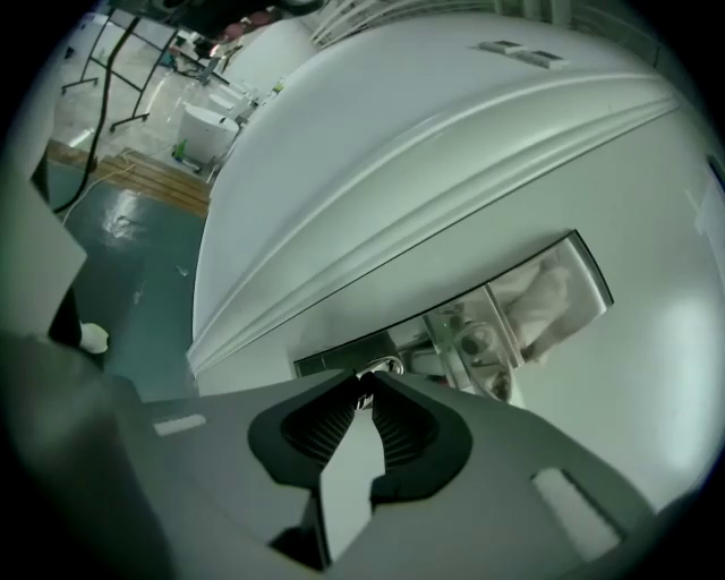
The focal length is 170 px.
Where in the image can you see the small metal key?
[378,367]

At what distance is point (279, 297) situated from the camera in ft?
0.773

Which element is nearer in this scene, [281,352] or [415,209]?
[415,209]

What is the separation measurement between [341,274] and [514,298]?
0.525ft

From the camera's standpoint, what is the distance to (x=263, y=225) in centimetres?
27.0

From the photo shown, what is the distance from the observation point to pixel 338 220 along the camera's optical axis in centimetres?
18.2

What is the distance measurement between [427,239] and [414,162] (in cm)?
8.3

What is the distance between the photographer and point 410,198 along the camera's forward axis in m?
0.146

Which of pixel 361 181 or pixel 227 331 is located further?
pixel 227 331

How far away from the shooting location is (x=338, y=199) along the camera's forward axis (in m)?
0.181

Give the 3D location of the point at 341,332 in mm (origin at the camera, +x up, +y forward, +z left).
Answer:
(-47, 179, 25)

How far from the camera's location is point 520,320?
3.70 inches

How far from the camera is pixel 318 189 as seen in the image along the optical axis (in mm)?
222

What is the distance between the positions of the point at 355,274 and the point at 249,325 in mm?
240

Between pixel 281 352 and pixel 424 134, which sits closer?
pixel 424 134

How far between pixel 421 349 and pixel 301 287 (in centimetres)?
16.1

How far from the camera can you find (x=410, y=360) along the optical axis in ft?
0.433

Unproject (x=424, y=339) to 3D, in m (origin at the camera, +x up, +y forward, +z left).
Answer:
(-0.040, 0.128, -0.047)
